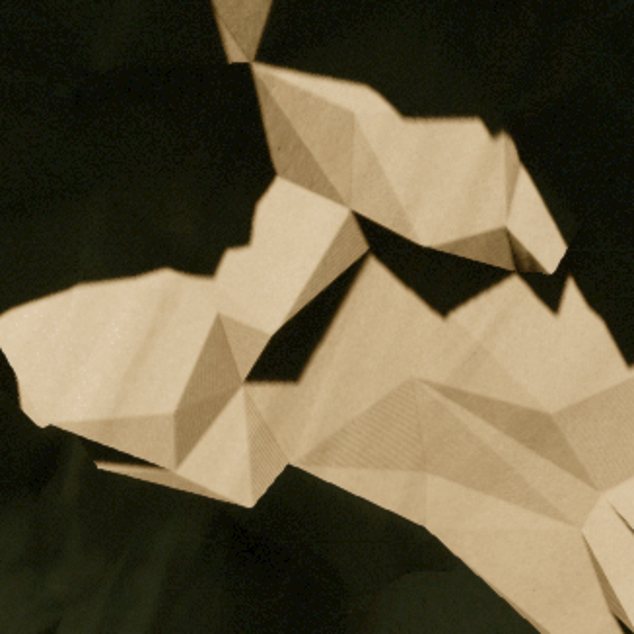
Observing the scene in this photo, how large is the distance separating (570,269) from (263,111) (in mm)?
2181

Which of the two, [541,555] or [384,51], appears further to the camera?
[541,555]

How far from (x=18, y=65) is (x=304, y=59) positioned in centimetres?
173

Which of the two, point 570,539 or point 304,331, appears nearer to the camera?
point 304,331

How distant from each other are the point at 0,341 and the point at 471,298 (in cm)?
302

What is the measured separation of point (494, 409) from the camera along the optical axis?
454 cm

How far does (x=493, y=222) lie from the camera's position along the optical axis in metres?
3.78

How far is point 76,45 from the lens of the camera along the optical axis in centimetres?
302

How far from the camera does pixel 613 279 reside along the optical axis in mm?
4106

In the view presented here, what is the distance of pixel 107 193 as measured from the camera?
380 cm

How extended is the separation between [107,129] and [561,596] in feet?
15.7

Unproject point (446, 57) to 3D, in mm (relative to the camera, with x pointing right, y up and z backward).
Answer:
(737, 1501, -3426)

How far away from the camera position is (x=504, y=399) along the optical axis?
4466mm

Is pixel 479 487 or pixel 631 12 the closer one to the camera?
pixel 631 12

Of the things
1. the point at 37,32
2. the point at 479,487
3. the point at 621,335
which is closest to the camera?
the point at 37,32

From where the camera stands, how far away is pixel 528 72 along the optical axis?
11.2 ft

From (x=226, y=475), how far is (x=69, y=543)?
690 centimetres

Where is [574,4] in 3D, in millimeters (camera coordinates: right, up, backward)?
(1372, 1679, -3198)

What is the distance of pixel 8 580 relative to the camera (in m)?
9.87

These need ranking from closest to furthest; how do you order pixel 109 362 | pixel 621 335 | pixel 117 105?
1. pixel 117 105
2. pixel 109 362
3. pixel 621 335

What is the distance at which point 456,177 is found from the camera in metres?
3.62

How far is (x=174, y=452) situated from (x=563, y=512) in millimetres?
2832

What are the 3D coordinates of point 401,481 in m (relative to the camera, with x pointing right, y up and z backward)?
(0.60, -1.15, -4.99)
